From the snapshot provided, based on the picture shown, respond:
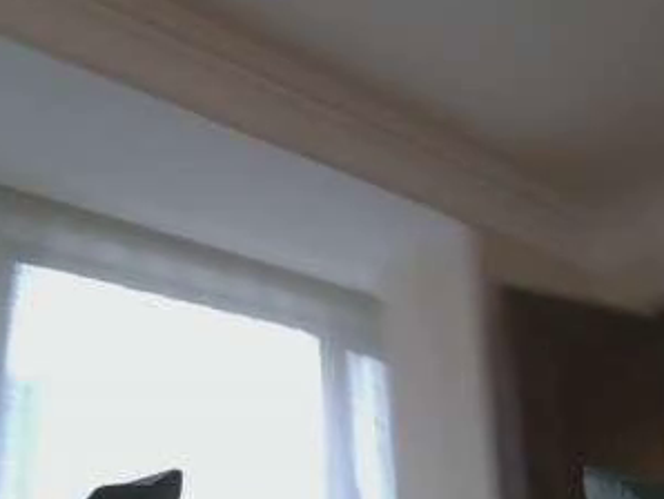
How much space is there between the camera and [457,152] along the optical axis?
255.3 cm

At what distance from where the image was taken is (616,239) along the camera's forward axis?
2926 millimetres

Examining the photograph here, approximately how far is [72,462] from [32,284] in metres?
0.468

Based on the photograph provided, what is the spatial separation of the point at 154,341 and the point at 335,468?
2.333ft

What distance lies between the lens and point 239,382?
260.4cm

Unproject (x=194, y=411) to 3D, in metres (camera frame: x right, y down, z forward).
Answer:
(-0.385, 0.456, 2.464)

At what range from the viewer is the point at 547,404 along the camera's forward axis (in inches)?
91.88

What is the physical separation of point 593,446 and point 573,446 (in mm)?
88

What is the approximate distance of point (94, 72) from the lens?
1.791 metres

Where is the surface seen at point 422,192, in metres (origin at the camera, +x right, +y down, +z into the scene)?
(0.246, -0.154, 2.400)

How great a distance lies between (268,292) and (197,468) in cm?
60.6

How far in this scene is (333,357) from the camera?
2.880 metres

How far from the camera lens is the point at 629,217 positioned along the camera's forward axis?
2915mm

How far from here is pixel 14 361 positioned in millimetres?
2151

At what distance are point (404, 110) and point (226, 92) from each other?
0.584 meters

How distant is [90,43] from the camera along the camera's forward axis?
5.893ft

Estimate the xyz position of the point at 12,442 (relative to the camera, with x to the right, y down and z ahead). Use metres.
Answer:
(-0.763, 0.461, 2.082)

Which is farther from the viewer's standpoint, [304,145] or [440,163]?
[440,163]

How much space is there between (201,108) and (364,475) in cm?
137.2
